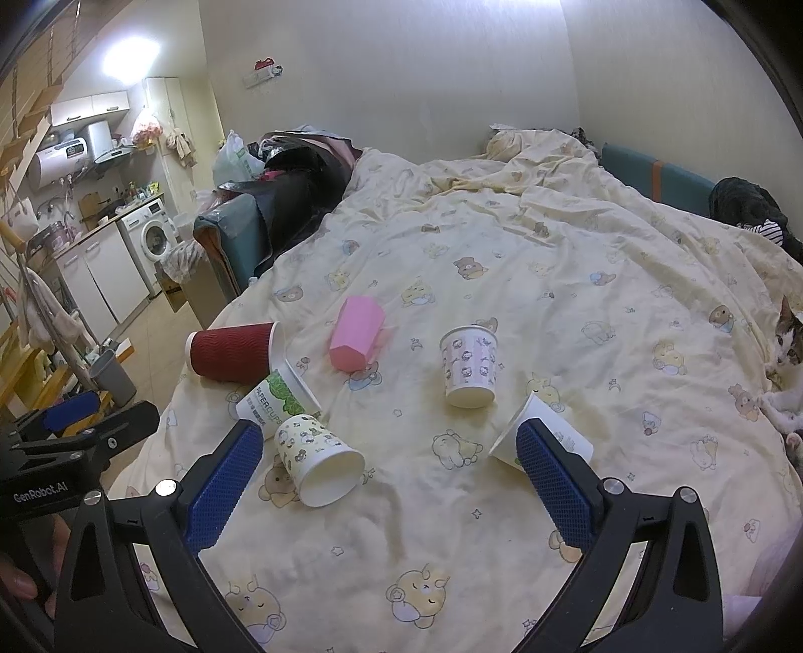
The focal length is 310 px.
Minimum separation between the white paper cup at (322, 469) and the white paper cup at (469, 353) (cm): 10.6 centimeters
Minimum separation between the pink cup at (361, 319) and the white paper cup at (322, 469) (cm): 10.8 centimeters
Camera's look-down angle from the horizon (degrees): 38°
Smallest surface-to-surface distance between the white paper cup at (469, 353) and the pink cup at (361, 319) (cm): 9.0 centimeters
